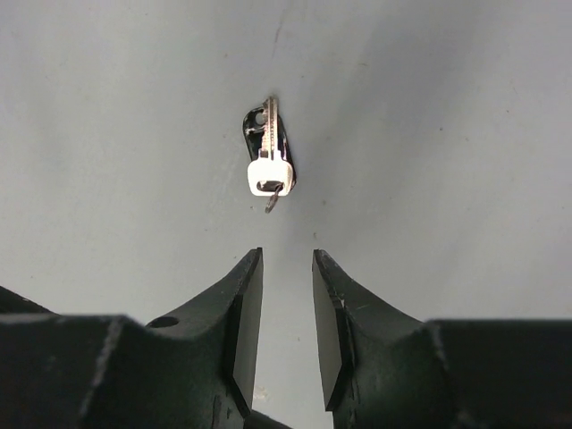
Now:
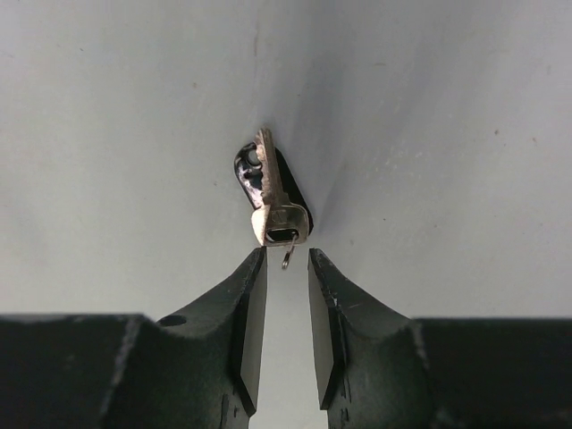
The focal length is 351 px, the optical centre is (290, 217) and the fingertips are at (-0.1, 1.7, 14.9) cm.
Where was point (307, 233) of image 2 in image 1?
[289, 187]
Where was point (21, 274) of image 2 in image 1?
[36, 192]
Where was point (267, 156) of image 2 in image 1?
[270, 120]
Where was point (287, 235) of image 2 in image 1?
[273, 187]
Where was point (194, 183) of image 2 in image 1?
[207, 133]
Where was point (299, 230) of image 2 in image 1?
[284, 184]
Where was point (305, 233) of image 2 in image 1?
[288, 187]
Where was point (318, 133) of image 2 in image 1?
[312, 108]
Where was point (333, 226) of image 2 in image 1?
[312, 186]
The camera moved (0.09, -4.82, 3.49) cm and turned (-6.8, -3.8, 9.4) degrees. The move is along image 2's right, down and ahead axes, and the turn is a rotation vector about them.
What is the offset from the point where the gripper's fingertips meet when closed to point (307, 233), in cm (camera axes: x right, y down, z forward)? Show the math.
Same point in image 1: (289, 187)
Lens distortion: small
Without the rotation = (289, 187) rotated by (6.8, 3.8, -9.4) degrees = (304, 143)
Disparity in y = 143 − 233 = -90 px
Pixels from centre = 143 − 217 = -74 px
Depth = (focal length × move down − pixels from centre × move ahead) / disparity = (351 × (-4.82) − (-74) × 3.49) / (-90) = (-1691.82 − (-258.26)) / (-90) = -1433.56 / (-90) = 15.9 cm
Right of the camera = (x − centre x) × depth / focal length = (307 − 290) × 15.9 / 351 = 0.8 cm
Down from the camera = (y − centre y) × depth / focal length = (233 − 217) × 15.9 / 351 = 0.7 cm
From the fingertips = (right, down, depth) − fingertips = (0.8, 0.7, 15.9) − (-0.1, 1.7, 14.9) = (0.9, -1.0, 1.0) cm
Would the fingertips close on that exact spot? maybe
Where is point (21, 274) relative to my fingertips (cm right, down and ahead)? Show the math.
Same point in image 1: (36, 192)
Lens distortion: small
Without the rotation = (36, 192) rotated by (6.8, 3.8, -9.4) degrees = (64, 191)
Disparity in y = 191 − 274 = -83 px
Pixels from centre = 191 − 217 = -26 px
Depth = (focal length × move down − pixels from centre × move ahead) / disparity = (351 × (-4.82) − (-26) × 3.49) / (-83) = (-1691.82 − (-90.74)) / (-83) = -1601.08 / (-83) = 19.3 cm
Right of the camera ≈ -15.0 cm
Down from the camera ≈ 3.2 cm
From the fingertips = (right, down, depth) − fingertips = (-15.0, 3.2, 19.3) − (-0.1, 1.7, 14.9) = (-14.9, 1.5, 4.4) cm
Would the fingertips close on that exact spot? no
